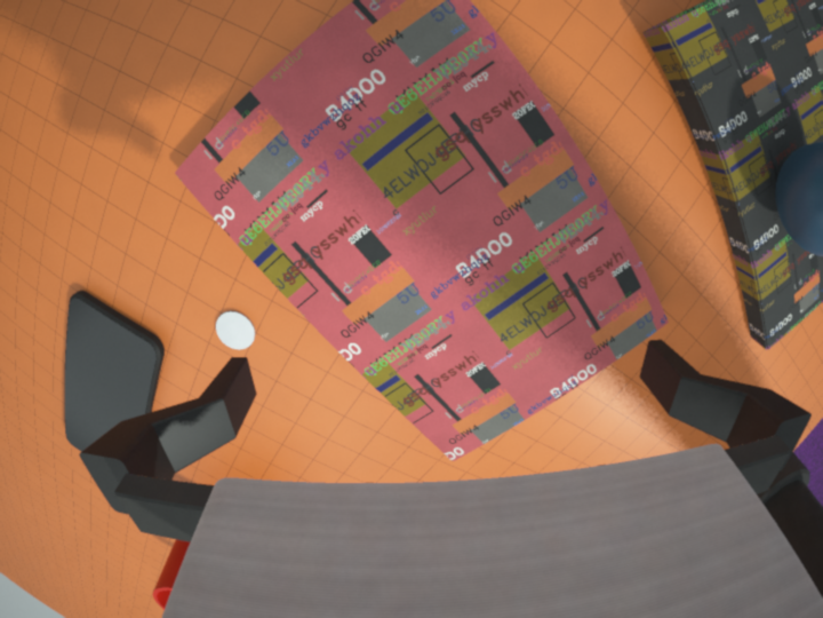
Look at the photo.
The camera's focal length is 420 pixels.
(1) how far point (258,234) from gripper fingers
Measure in millimetres. Digits only.
Solution: 111
(2) How far left/right must the TCP travel to sit in line with the phone, in millimetres?
Solution: left: 191
(3) From the jaws, how far left or right is the coin, in millimetres?
Solution: left: 98
(4) The gripper should point straight at the book at (429,218). How far must it move in each in-plane direction, in millimetres?
Solution: left: 3 / up: 21
(5) distance left right from fingers to the book at (748,134), in millimetres?
Solution: right: 145
